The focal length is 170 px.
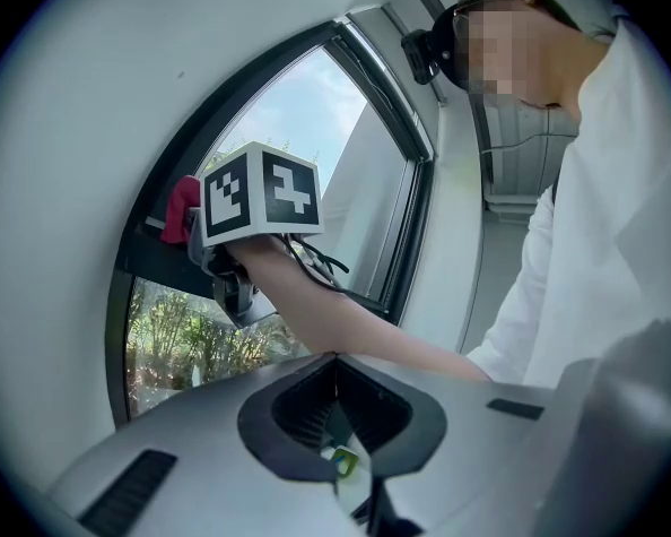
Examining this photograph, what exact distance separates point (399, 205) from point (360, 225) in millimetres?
196

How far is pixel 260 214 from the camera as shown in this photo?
9.6 centimetres

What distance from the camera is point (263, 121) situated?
1.005 ft

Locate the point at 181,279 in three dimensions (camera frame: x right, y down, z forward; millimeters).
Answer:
(-232, 17, 204)

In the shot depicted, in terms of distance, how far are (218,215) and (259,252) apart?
0.04 meters

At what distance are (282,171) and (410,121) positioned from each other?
0.78 metres

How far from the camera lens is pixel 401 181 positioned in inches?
29.38

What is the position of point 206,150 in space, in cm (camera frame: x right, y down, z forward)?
(-19.3, -17.7, 18.8)

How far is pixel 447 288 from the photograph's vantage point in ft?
1.79

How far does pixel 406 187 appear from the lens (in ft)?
2.35

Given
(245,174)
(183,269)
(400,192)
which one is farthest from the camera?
(400,192)

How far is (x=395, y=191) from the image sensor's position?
756 mm

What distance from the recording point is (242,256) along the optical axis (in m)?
0.14

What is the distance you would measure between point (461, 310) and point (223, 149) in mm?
785

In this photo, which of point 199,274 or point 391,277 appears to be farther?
point 391,277

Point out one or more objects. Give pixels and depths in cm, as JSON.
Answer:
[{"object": "cloth", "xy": [182, 208], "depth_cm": 16.2}, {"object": "bare forearm", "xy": [346, 339], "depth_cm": 12.2}]

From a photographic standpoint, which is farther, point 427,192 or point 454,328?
point 427,192

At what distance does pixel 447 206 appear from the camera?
632mm
